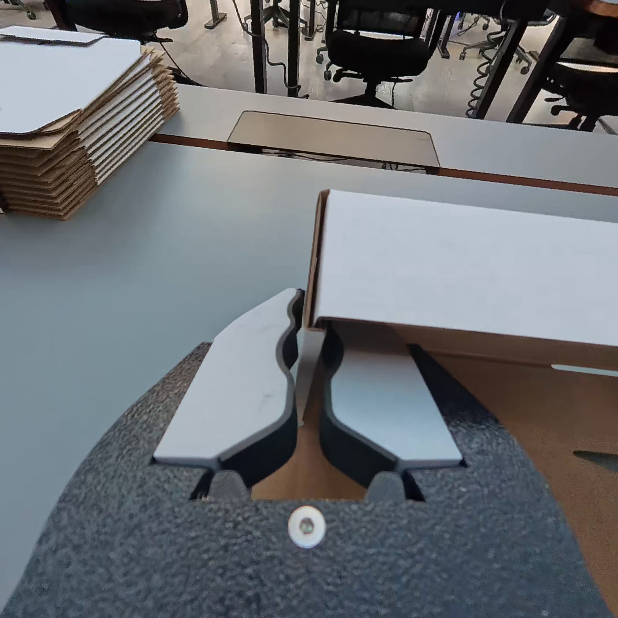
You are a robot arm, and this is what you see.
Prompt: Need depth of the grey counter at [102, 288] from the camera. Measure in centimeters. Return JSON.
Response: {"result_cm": 22.2}

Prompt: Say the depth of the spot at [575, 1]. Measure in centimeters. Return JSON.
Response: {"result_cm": 117.3}

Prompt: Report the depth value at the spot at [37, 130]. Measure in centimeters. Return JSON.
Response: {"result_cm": 21.5}

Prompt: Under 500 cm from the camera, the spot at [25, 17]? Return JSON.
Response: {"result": true}

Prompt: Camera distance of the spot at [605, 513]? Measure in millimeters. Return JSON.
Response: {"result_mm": 155}

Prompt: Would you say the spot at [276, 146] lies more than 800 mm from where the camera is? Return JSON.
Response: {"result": false}

